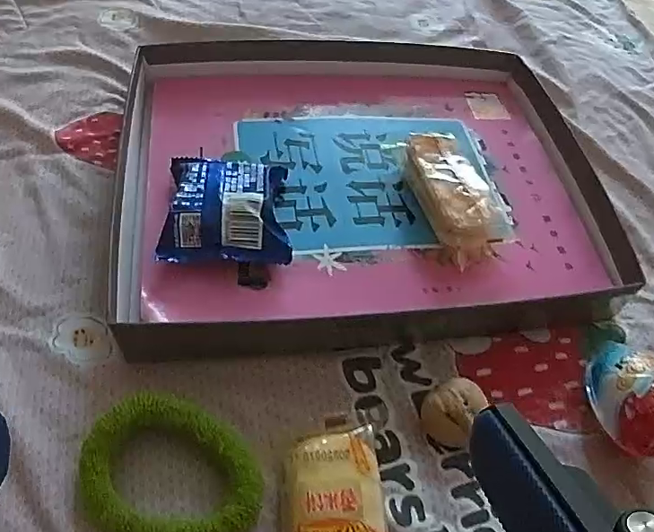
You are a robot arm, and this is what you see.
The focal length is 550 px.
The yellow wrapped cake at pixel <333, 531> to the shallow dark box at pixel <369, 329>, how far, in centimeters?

About 9.8 cm

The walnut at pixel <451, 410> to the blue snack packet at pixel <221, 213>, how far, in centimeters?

About 15.4 cm

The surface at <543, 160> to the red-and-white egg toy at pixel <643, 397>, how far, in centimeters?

About 20.8 cm

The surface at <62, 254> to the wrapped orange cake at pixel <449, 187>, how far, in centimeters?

About 22.7 cm

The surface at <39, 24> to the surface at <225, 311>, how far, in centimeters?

About 33.2 cm

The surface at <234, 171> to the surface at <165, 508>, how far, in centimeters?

About 18.3 cm

